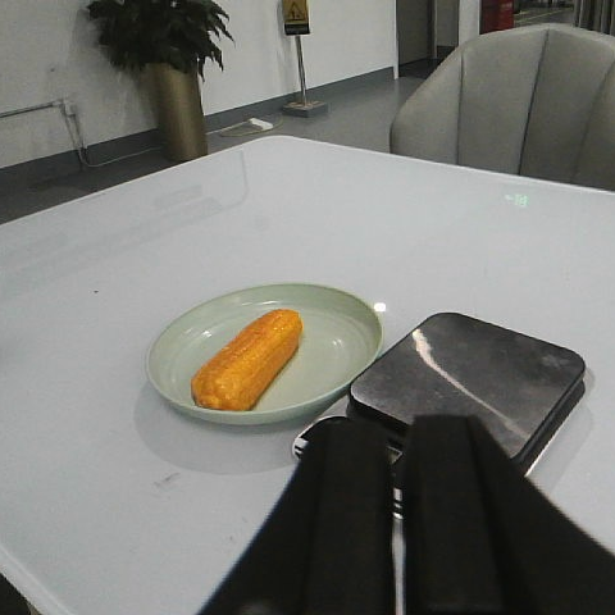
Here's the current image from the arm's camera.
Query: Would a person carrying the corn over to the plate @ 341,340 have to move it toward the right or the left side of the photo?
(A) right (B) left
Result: (A) right
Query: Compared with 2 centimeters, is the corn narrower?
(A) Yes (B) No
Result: (B) No
